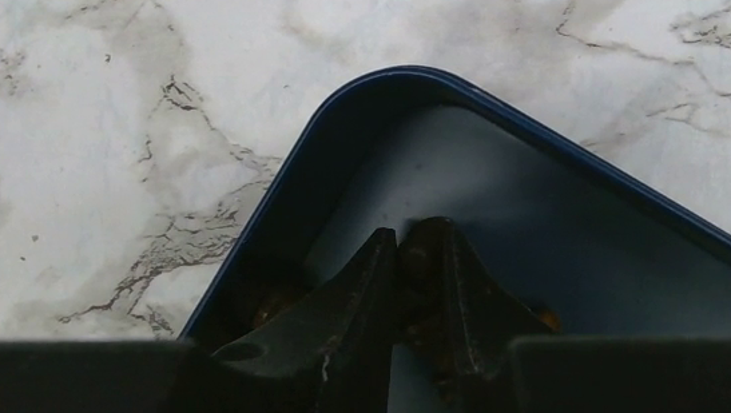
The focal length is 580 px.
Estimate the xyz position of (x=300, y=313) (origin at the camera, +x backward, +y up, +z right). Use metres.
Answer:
(-0.094, -0.017, -0.010)

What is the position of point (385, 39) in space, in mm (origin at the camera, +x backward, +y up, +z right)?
(-168, 49, 6)

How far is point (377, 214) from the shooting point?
0.17m

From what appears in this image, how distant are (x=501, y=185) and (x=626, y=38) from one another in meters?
0.05

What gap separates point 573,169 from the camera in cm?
15.2

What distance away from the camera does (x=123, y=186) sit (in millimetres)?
192

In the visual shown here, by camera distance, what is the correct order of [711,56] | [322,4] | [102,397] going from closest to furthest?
[102,397], [711,56], [322,4]

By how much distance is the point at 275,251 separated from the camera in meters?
0.14

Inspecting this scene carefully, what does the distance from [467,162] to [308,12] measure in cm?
6.6

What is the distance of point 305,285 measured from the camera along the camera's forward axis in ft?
0.56

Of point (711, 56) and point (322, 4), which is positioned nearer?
point (711, 56)

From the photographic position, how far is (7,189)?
20.3cm

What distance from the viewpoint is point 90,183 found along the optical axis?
195 millimetres

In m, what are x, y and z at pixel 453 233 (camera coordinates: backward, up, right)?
(-0.137, -0.006, 0.021)

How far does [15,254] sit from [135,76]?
69 mm

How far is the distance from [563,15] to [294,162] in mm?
92

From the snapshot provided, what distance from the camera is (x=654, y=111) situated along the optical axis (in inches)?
5.83

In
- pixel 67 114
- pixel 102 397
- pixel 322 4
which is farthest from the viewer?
pixel 67 114

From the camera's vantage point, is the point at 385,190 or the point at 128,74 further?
the point at 128,74

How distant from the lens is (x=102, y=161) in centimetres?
19.3

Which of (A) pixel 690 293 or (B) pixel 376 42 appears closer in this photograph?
(A) pixel 690 293

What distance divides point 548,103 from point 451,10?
3.9 centimetres

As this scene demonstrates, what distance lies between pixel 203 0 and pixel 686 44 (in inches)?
5.65
